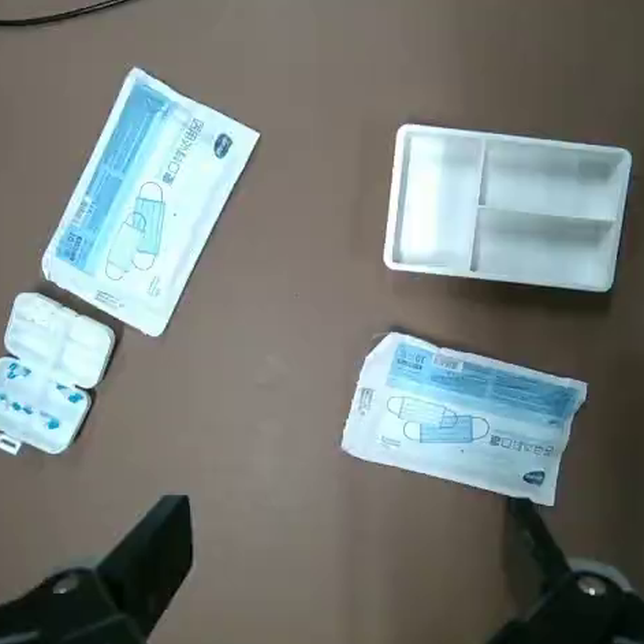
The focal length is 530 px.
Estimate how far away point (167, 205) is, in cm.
55.8
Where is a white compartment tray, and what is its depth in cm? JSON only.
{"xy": [505, 208], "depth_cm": 55.2}
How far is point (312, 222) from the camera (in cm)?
56.8
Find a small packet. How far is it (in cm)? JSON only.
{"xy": [462, 417], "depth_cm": 57.4}
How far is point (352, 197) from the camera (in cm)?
56.5
